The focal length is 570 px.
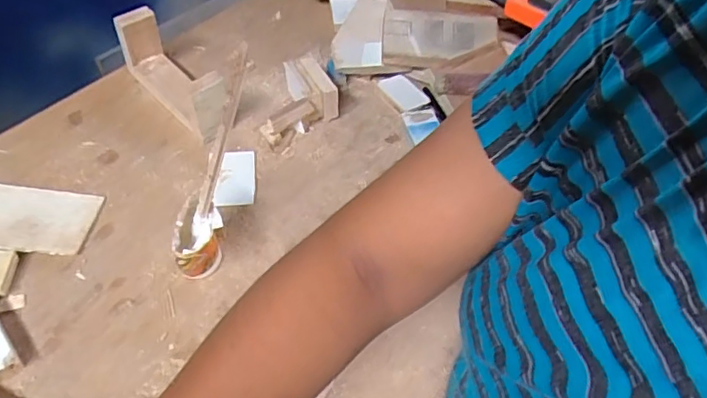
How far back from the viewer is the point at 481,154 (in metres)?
0.293

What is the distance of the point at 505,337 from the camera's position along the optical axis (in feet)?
0.986

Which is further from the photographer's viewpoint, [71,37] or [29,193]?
[71,37]

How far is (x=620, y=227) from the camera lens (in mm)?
228

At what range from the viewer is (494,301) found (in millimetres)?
312

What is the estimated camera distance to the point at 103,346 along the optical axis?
0.469 meters

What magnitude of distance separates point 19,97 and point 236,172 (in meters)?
0.517

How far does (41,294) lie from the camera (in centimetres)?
49.3

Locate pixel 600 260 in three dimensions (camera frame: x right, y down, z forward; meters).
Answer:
(0.105, 0.026, 0.242)

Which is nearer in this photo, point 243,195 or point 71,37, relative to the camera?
point 243,195

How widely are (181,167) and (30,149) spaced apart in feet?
0.512

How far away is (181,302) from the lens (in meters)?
0.497

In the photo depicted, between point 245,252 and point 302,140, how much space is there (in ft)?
0.499

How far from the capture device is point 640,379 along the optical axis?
231 millimetres

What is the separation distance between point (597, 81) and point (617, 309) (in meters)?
0.097

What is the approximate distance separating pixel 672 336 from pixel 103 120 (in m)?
0.592

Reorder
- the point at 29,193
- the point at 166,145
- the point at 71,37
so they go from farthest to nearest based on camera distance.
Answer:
the point at 71,37, the point at 166,145, the point at 29,193

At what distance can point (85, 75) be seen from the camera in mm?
978

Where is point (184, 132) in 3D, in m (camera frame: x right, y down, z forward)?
(-0.184, -0.072, 0.618)

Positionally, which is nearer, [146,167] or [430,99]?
[146,167]

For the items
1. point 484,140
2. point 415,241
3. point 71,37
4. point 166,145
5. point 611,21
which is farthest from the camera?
point 71,37

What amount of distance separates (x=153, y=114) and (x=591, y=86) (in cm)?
51.2

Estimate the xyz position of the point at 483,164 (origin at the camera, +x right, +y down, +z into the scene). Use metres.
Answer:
(0.067, -0.018, 0.292)
